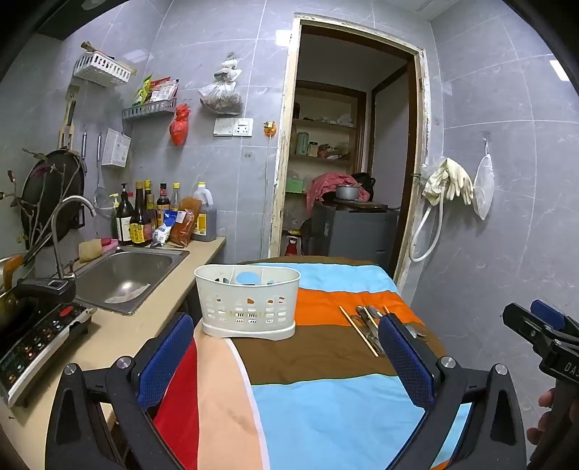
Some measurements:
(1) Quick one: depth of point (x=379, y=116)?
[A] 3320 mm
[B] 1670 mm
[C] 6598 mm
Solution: [B] 1670 mm
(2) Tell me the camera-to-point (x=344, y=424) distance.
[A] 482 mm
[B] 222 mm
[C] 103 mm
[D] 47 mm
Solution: [B] 222 mm
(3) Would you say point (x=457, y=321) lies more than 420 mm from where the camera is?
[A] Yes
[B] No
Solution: [A] Yes
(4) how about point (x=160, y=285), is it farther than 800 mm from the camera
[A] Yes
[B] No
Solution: [B] No
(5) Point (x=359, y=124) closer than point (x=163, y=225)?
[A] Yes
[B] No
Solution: [B] No
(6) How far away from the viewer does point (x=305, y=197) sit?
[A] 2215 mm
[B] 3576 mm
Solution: [A] 2215 mm
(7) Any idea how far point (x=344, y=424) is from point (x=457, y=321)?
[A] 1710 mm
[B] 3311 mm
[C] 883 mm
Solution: [C] 883 mm
